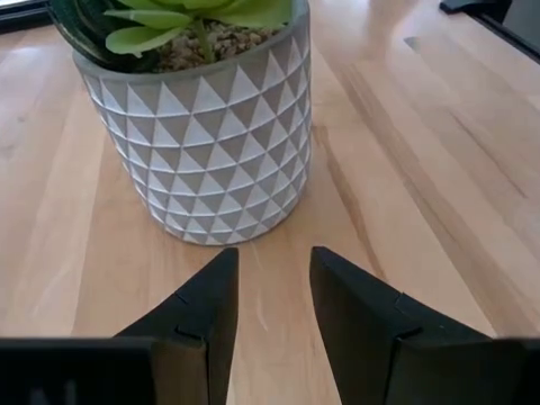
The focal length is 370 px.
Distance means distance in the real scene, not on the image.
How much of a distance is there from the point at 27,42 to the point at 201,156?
0.502 metres

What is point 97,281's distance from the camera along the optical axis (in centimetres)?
23.0

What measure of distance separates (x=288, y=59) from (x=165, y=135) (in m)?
0.069

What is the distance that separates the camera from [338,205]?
0.260 metres

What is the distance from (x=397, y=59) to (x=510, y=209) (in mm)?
209

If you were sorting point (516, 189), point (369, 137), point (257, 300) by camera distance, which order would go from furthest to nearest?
1. point (369, 137)
2. point (516, 189)
3. point (257, 300)

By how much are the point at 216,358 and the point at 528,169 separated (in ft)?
0.931

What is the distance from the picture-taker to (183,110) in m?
0.163

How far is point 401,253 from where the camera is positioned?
229mm

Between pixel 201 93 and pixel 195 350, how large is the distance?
0.128 meters

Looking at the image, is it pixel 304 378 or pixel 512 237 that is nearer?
pixel 304 378

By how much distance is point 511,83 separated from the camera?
34.2 centimetres

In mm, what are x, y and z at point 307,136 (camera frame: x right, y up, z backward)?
(23, 41, -229)

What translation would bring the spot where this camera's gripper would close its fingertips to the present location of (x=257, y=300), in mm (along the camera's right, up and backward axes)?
(-10, -38, -105)

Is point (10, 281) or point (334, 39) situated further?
point (334, 39)

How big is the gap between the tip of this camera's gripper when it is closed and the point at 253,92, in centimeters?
9.3

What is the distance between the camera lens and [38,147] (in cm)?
33.4

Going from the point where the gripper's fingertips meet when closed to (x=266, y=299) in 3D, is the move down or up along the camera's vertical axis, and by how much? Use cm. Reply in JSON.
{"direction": "down", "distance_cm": 3.7}

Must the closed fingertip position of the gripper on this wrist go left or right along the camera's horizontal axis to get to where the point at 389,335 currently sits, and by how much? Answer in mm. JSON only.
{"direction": "right", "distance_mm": 18}

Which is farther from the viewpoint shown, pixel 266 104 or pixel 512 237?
pixel 512 237

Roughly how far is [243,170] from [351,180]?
0.108 meters

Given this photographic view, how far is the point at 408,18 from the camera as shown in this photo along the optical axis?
0.449 metres

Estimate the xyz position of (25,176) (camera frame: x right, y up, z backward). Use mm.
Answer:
(-217, 24, -307)

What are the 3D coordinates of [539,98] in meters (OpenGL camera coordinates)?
(0.227, 0.088, -0.324)

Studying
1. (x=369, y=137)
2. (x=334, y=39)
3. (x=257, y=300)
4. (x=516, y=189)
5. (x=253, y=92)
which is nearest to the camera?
(x=253, y=92)

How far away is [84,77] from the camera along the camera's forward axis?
6.80 inches

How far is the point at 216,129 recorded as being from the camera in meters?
0.174
